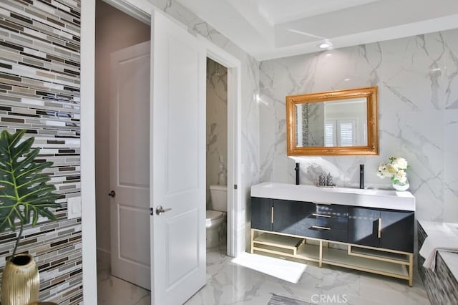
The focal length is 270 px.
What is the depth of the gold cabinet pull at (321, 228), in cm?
290.0
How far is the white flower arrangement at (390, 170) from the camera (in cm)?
278.7
